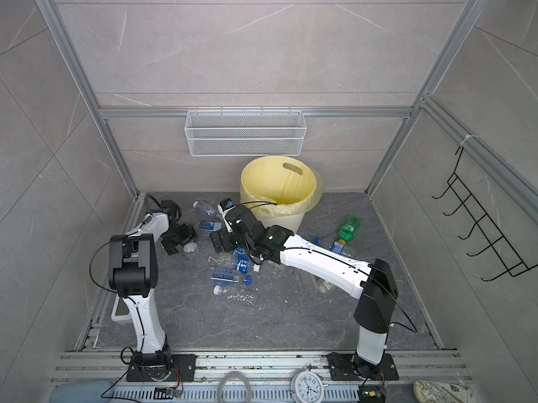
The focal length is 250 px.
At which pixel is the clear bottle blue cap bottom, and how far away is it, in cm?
(221, 273), 88.5 cm
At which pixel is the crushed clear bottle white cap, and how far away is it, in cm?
(218, 290), 88.0 cm
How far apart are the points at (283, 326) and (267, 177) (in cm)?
55.3
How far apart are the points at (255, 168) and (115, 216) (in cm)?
58.0
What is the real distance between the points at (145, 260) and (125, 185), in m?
0.767
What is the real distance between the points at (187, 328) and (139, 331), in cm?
25.1
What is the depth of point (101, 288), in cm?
51.7
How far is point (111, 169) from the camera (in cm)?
107.5
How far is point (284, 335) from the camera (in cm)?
81.7
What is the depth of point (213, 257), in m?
0.994
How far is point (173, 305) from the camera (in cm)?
87.7
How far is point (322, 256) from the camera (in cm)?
51.9
